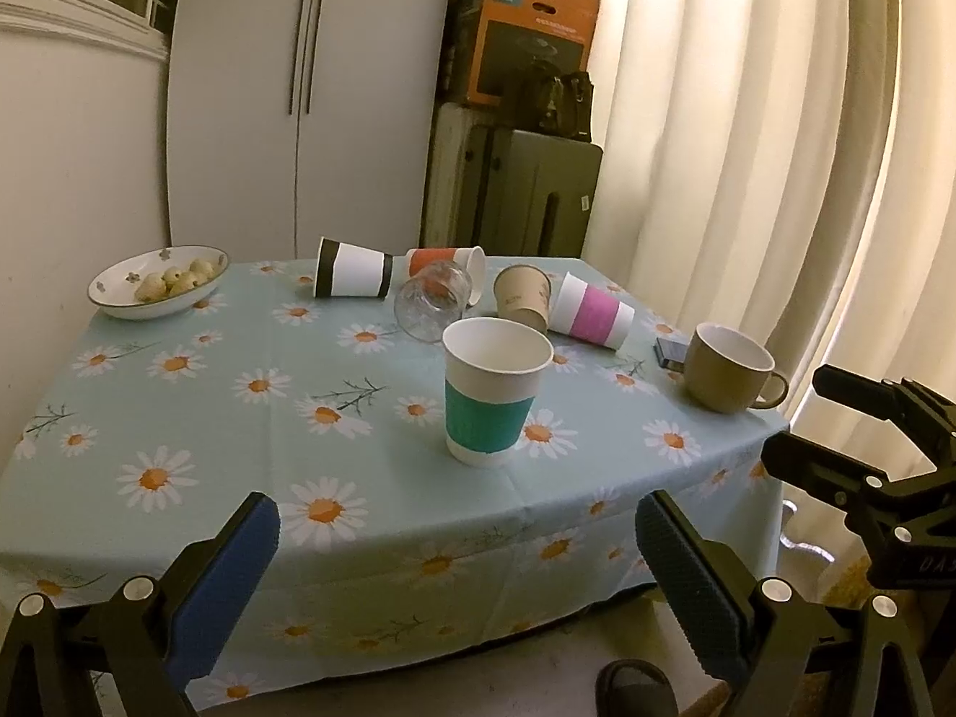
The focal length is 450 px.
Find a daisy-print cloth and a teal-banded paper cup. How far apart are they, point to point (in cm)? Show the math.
Daisy-print cloth: pixel (408, 556), depth: about 27.8 cm
Teal-banded paper cup: pixel (488, 389), depth: about 28.1 cm
Difference across the image: about 12.3 cm
Depth difference = 28.1 - 27.8 = 0.3 cm
Total distance = sqrt(difference across the image^2 + depth difference^2) = sqrt(12.3^2 + 0.3^2) = 12.3 cm
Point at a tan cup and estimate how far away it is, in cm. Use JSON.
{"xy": [729, 367], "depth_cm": 38.7}
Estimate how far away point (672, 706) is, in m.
0.440
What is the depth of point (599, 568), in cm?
40.6
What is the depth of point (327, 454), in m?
0.315
